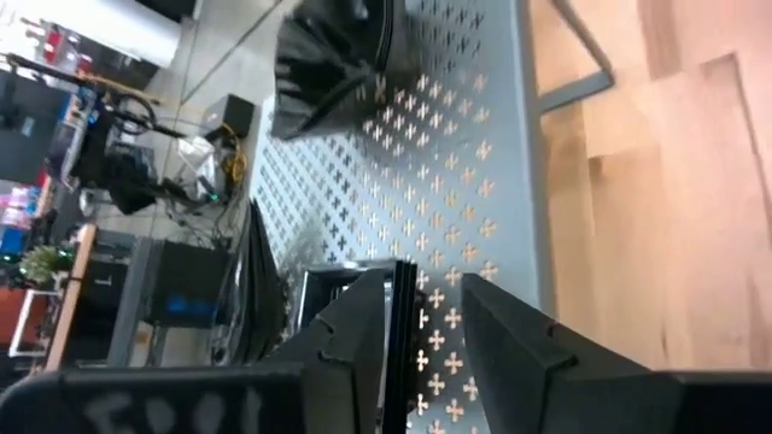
In the tool frame, the thin black mini plate at (404, 316) is offset from the fingertips by 4 millimeters to the left, 29 millimeters down and 30 millimeters forward.
